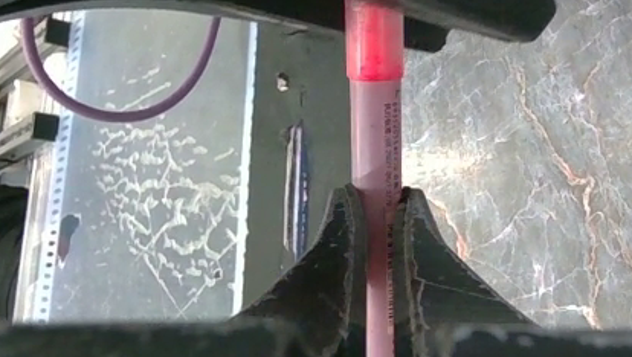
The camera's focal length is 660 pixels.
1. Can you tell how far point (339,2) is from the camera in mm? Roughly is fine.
About 140 mm.
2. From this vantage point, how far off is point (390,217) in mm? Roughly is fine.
About 127 mm.
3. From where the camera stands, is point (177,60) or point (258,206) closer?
Point (258,206).
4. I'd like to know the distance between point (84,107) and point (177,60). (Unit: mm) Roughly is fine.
About 137 mm.
